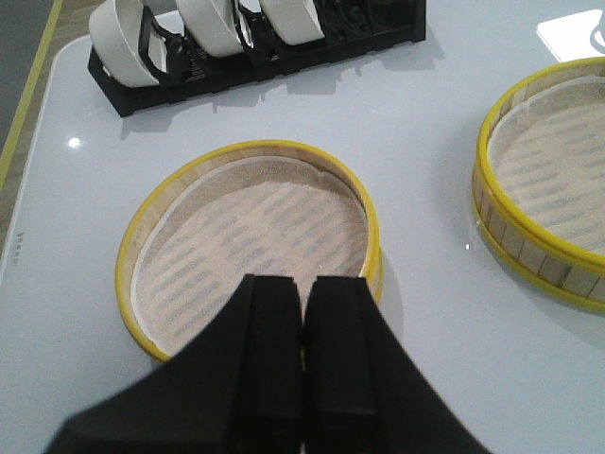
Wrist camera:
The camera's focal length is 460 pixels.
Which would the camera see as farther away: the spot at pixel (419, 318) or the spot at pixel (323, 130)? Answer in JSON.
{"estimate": "spot at pixel (323, 130)"}
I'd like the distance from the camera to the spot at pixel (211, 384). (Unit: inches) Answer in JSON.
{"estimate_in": 2.9}
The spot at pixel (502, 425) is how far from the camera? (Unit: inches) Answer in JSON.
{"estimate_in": 12.7}
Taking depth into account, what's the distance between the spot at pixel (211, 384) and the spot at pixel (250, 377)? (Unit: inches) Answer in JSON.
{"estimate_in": 0.3}
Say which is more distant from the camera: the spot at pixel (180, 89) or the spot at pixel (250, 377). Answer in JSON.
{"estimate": "spot at pixel (180, 89)"}
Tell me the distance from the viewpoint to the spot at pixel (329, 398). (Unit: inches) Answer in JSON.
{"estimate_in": 2.9}
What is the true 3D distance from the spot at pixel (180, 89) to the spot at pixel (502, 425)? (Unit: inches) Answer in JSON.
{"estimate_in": 19.4}
